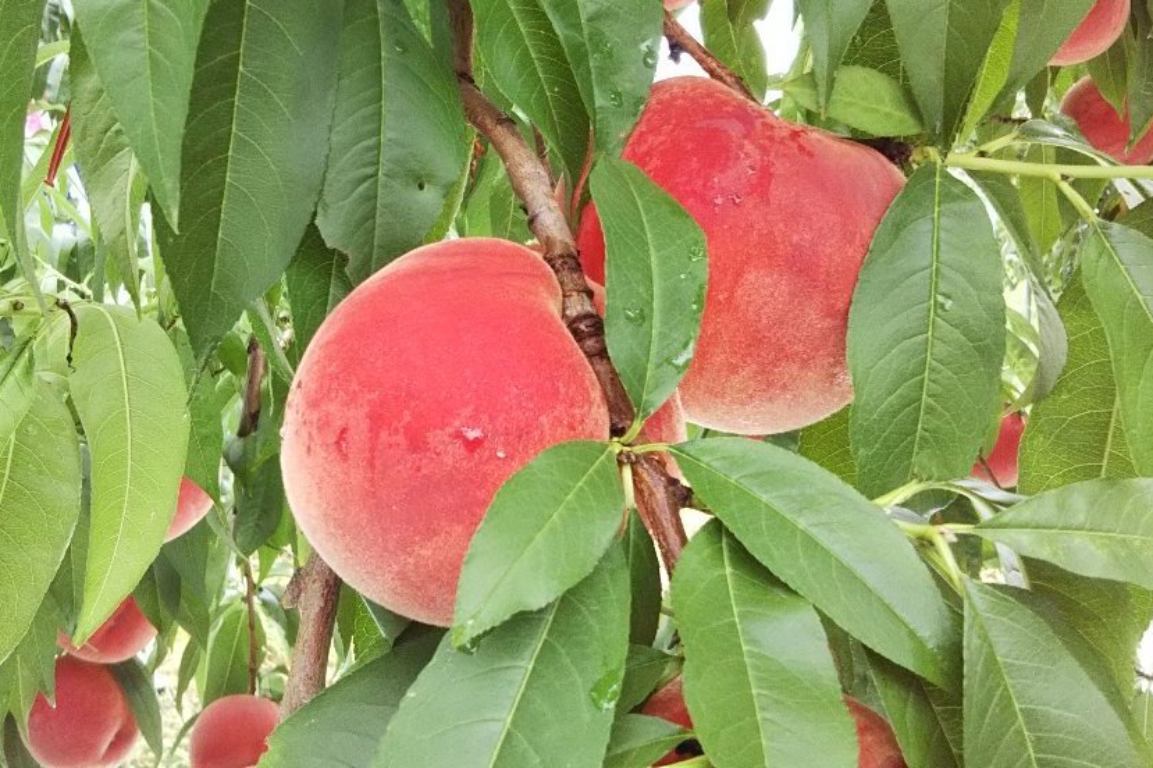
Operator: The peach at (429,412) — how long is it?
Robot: 8.3cm
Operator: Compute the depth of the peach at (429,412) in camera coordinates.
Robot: 40.1cm
